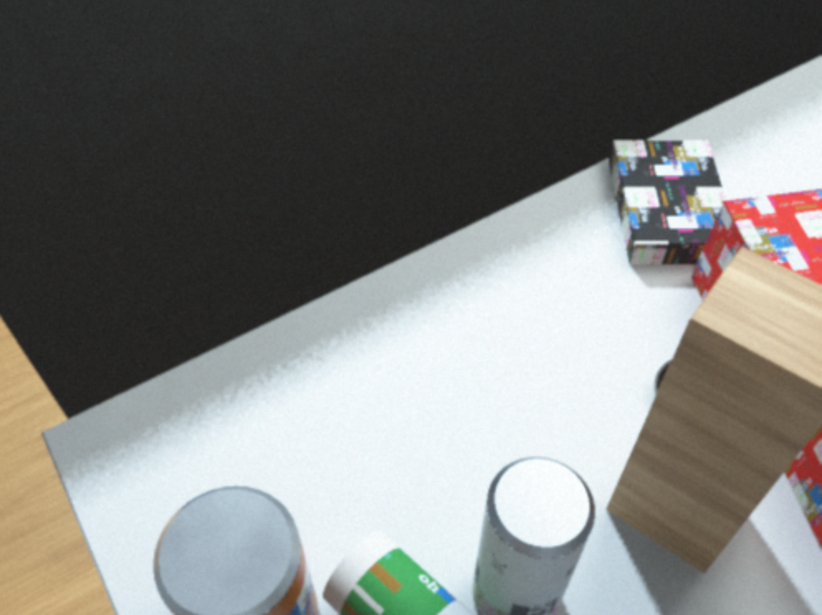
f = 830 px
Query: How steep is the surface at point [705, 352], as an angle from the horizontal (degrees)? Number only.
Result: 90
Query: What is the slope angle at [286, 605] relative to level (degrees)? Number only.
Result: 89
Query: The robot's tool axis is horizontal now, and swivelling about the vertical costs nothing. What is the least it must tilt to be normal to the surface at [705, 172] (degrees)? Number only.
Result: 90
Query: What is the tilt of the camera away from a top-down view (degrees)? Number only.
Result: 37
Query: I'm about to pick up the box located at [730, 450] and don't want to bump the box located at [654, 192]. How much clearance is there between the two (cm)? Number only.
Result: 16
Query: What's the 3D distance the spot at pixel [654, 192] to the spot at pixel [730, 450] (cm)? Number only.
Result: 31
